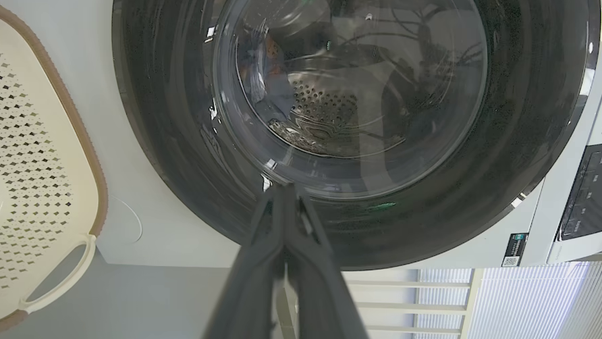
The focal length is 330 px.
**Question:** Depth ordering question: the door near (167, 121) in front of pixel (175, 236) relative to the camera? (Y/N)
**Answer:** Y

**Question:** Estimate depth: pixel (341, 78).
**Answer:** 36.8 centimeters

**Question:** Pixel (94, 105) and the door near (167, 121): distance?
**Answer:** 11.8 centimeters

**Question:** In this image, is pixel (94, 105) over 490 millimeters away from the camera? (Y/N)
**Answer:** N

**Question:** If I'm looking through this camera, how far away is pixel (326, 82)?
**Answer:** 37.2 centimeters

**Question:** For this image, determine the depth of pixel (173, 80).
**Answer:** 32.9 centimeters

